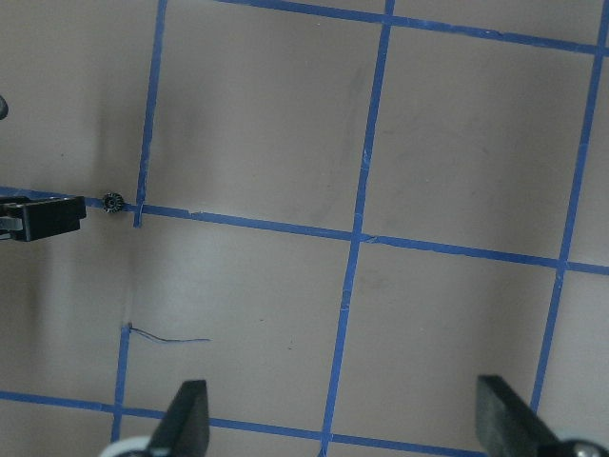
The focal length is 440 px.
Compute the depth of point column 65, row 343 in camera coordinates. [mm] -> I'd say 511 mm.
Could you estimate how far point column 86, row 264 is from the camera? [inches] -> Close to 19.8 in.
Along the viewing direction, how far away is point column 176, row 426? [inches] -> Depth: 4.6 in.
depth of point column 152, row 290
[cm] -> Around 50.6 cm.
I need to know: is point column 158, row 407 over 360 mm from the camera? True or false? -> True
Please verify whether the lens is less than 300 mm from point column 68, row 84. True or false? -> False
